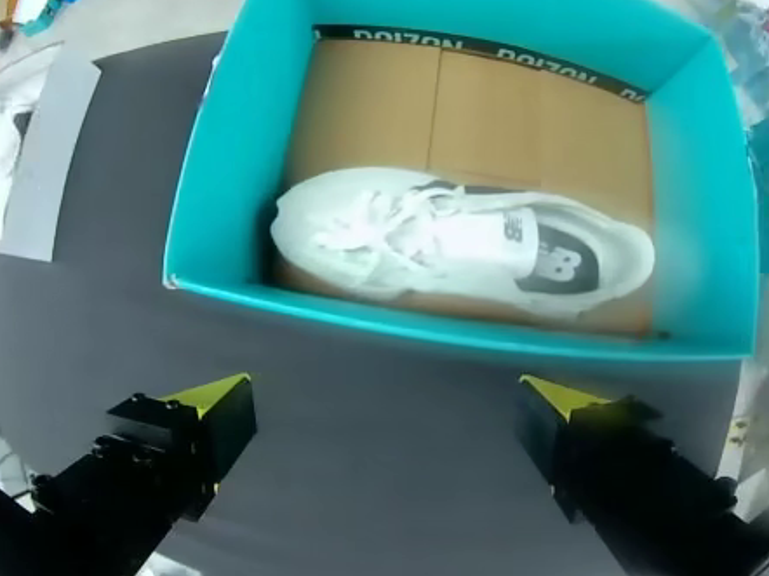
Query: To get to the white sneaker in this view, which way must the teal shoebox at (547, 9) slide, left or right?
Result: Left
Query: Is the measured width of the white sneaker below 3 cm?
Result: No
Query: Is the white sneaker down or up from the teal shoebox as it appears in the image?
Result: Down
